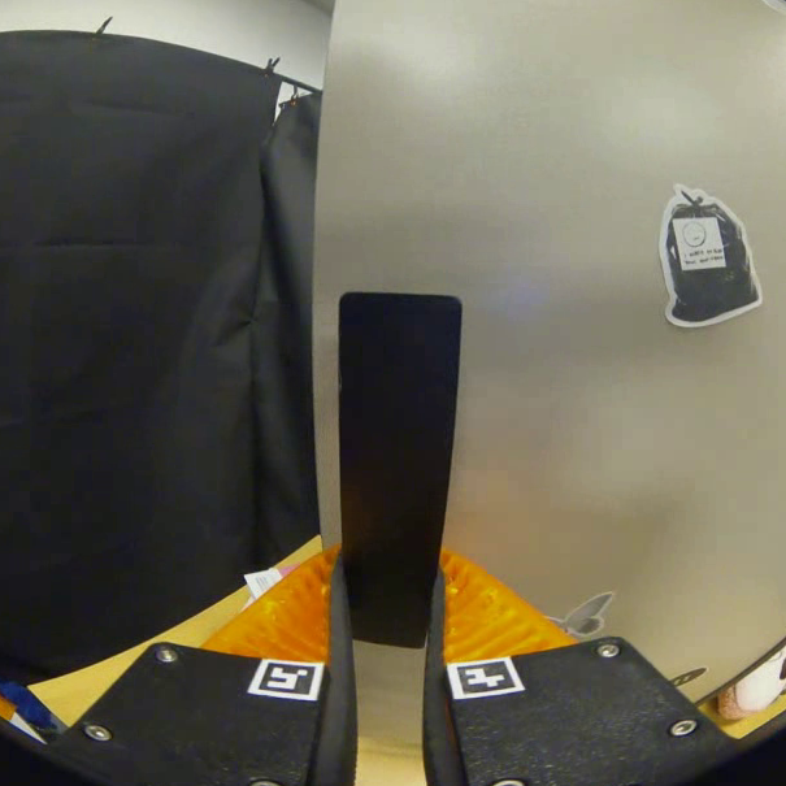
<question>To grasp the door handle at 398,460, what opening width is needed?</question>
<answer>Around 3.3 cm</answer>
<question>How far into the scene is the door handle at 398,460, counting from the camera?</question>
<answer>Around 11.6 cm</answer>
